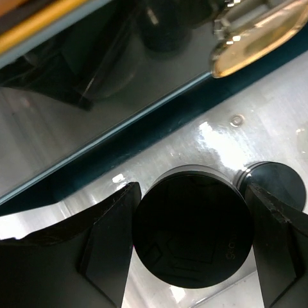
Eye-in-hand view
(1) How wide is the round black jar at (191, 234) where the fingers would close on it? Roughly is fine.
Solution: 2 inches
